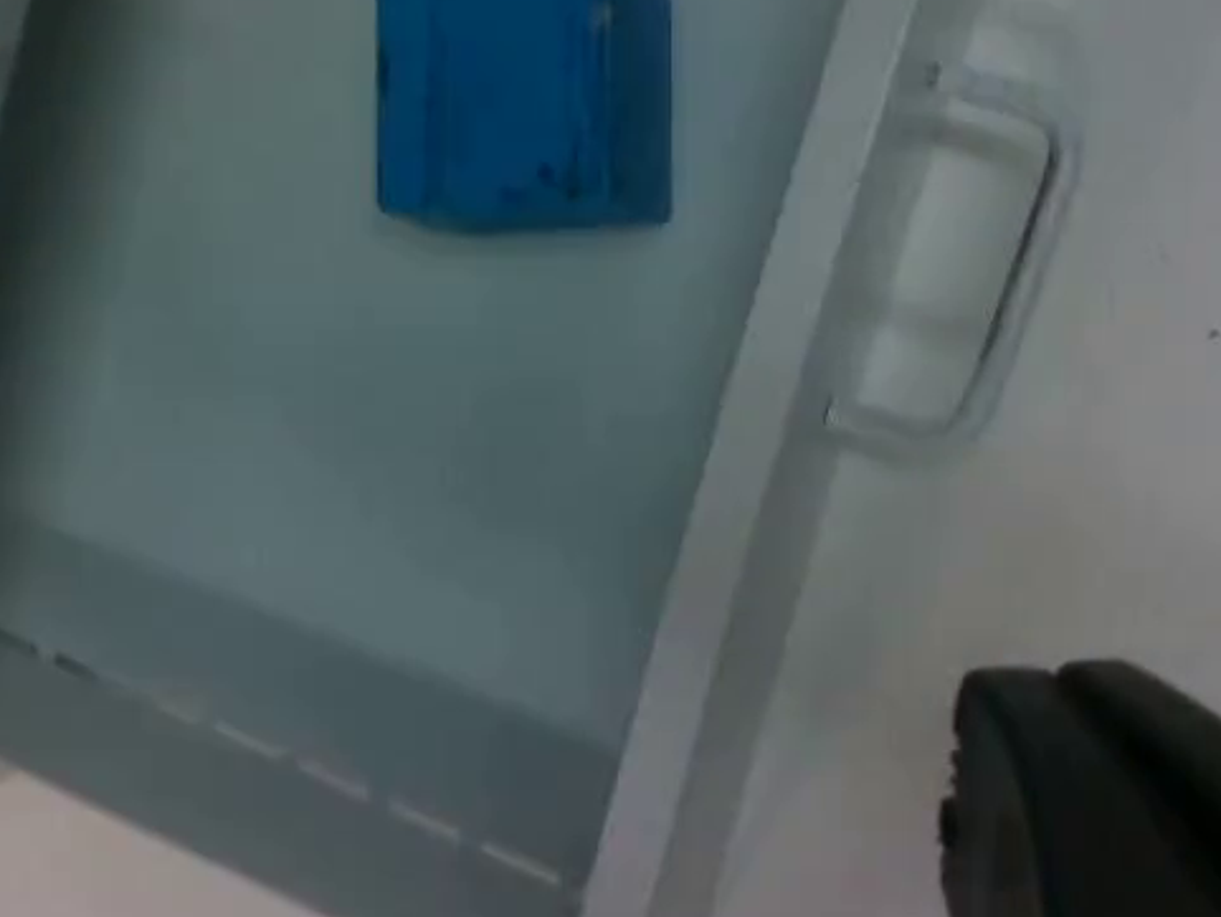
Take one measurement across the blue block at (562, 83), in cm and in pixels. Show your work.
Actual size ≈ 6.5 cm
Edge pixels: (378, 83), (670, 83)
Size in pixels = 670 - 378 = 292 px
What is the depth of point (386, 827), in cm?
36.7
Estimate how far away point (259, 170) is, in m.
0.40
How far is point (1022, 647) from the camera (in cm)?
30.4
